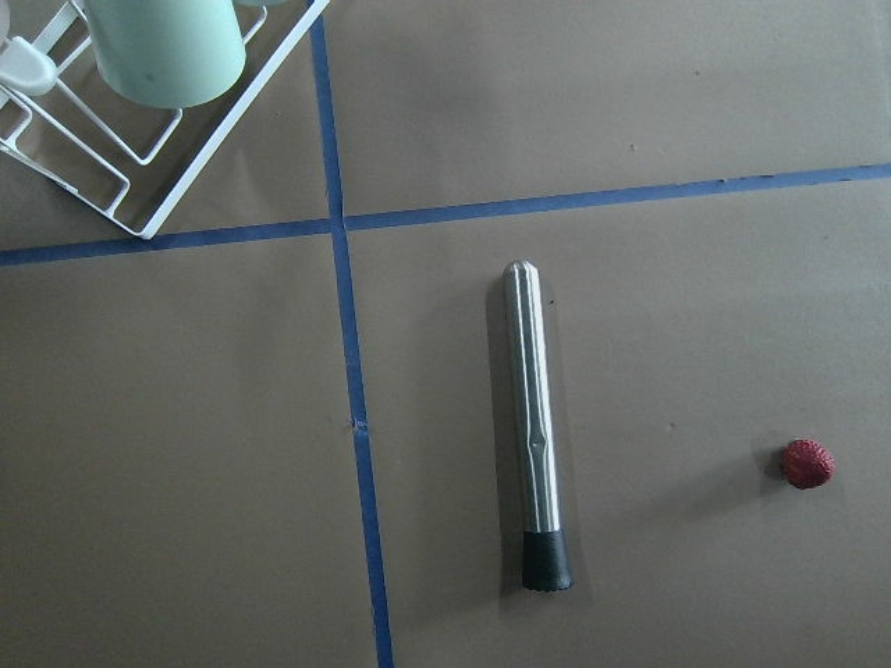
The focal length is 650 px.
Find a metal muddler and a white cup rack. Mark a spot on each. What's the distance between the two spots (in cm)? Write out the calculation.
Metal muddler: pixel (546, 562), depth ≈ 40.1 cm
White cup rack: pixel (174, 188), depth ≈ 41.2 cm
Difference in the image plane ≈ 33.2 cm
Depth difference = 41.2 - 40.1 = 1.1 cm
Distance = sqrt(difference in the image plane^2 + depth difference^2) = sqrt(33.2^2 + 1.1^2) = 33.2 cm
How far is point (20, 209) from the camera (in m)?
0.415
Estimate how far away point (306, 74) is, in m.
0.434
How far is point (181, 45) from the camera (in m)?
0.313
